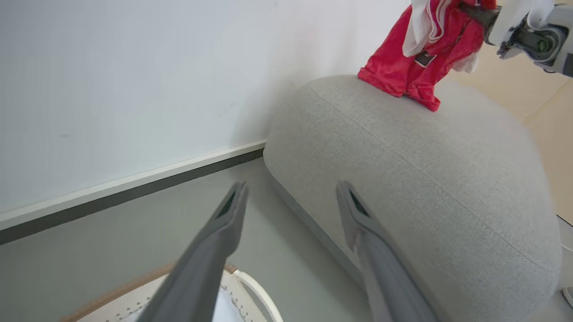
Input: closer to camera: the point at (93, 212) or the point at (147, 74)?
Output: point at (147, 74)
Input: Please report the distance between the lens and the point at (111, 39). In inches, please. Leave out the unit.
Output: 11.5
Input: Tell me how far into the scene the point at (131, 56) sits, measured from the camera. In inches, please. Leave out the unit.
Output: 12.7
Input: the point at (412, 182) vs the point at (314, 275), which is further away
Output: point at (314, 275)
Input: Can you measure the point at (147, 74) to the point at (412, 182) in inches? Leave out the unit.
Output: 18.2
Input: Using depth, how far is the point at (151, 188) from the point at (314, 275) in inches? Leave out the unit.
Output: 17.1
